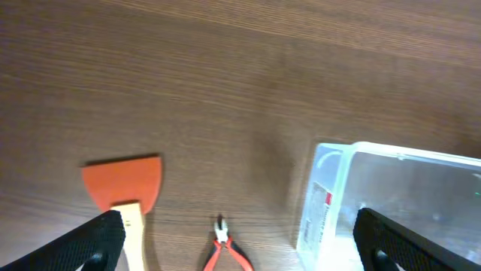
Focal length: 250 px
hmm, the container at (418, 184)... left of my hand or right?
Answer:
right
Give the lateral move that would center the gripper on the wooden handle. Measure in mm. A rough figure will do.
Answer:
135 to the left
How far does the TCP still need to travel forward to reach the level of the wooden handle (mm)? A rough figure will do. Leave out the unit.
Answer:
156
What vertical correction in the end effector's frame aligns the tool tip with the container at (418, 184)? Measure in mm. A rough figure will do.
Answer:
149 down
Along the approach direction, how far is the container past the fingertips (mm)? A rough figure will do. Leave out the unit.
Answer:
218
